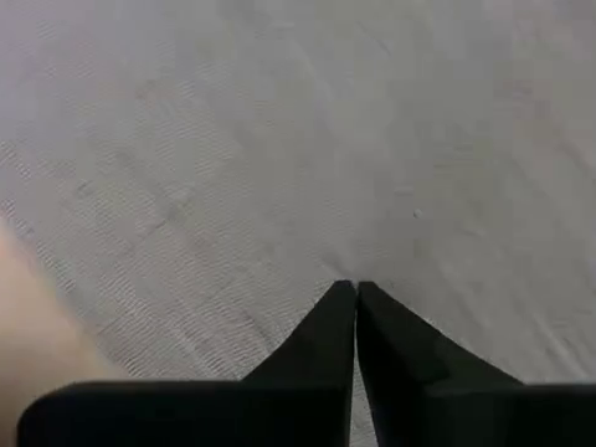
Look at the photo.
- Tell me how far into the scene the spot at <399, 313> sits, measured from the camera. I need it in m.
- approximately 0.083 metres
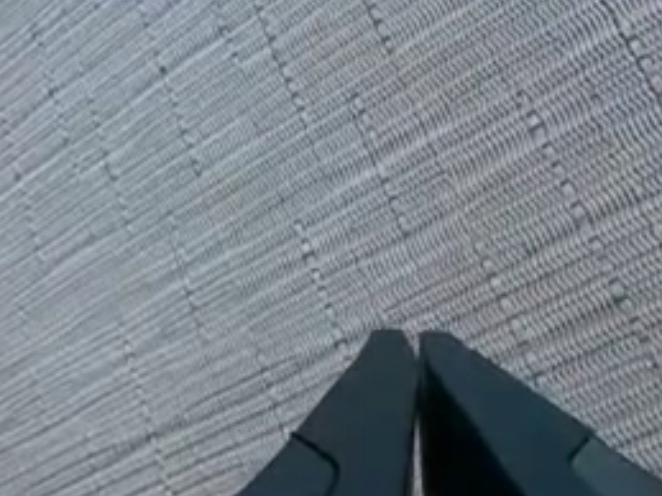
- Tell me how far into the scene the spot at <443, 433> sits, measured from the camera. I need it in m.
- approximately 0.086 metres
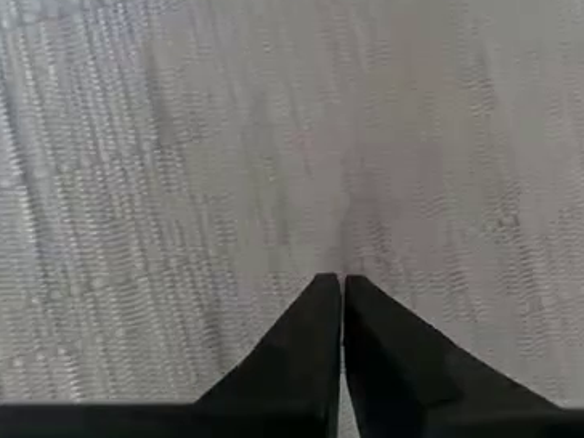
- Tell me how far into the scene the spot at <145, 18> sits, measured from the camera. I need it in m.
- approximately 0.111 metres
